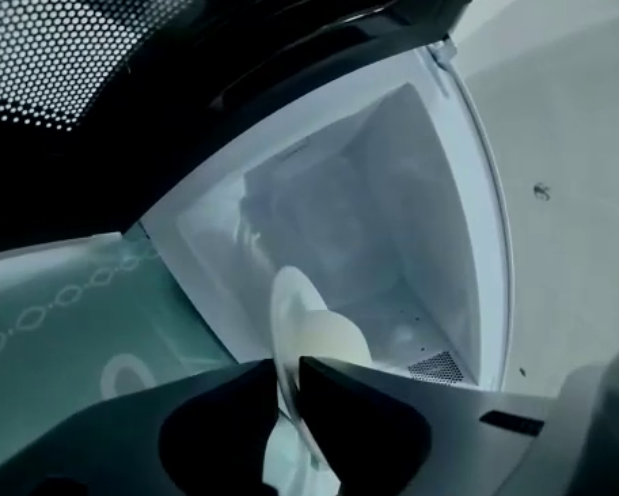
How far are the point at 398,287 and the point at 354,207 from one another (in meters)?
0.183

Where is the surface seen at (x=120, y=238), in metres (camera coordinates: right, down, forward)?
(-0.128, -0.009, 0.107)

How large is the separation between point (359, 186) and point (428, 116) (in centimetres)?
26.7

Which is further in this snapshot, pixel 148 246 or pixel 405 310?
pixel 405 310

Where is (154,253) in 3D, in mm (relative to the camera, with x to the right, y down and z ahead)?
(-118, 3, 131)

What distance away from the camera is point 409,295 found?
36.3cm

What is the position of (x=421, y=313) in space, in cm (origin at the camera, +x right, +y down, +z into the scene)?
(18.5, 10.3, 30.9)

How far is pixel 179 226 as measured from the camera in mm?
122

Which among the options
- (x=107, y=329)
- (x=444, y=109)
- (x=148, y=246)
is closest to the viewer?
(x=107, y=329)

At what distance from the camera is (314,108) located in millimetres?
103

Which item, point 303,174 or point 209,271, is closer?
point 209,271

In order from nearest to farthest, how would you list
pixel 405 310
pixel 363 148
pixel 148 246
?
pixel 148 246
pixel 363 148
pixel 405 310

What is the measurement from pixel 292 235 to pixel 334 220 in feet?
0.287

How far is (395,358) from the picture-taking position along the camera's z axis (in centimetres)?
26.1

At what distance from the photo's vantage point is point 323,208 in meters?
0.393

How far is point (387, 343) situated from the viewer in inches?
11.55

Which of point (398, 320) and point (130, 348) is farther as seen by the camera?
point (398, 320)

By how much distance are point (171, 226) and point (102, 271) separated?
0.054 meters

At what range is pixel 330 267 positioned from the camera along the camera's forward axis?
42.8 cm

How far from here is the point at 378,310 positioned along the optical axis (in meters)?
0.376

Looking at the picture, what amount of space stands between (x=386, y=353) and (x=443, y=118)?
29.0 cm

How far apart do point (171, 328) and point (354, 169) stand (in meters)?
0.349

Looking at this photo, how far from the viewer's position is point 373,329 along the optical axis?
0.337 m
